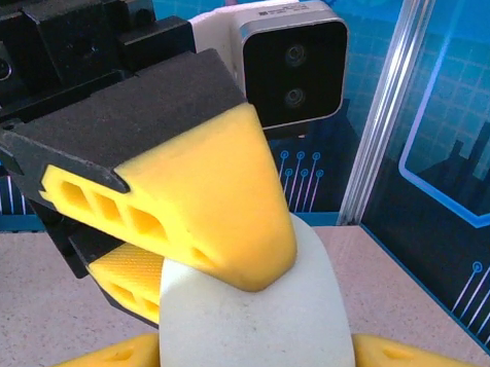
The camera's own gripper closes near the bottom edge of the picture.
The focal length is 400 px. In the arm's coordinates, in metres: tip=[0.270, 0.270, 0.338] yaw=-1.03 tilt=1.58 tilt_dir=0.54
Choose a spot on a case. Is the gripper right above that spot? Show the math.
Case: at (255, 365)
Spot straight below the gripper: (257, 355)
Gap right in the picture ~ -0.002 m
Gap up in the picture ~ -0.011 m
Picture right, in the arm's axes = (cos(yaw), sin(yaw)) = (cos(-1.03), sin(-1.03)) = (0.515, -0.857)
Picture up, in the arm's axes = (-sin(yaw), cos(yaw)) = (0.857, 0.515)
Move = gap right * picture right + gap up * picture up = -0.002 * (0.515, -0.857) + (-0.011) * (0.857, 0.515) = (-0.010, -0.004) m
Target = tip + move = (0.270, 0.270) + (-0.010, -0.004) = (0.260, 0.266) m
Distance to move = sqrt((-0.010)**2 + (-0.004)**2) = 0.011 m
Lined up (within 0.02 m)? 0.011 < 0.02, so yes
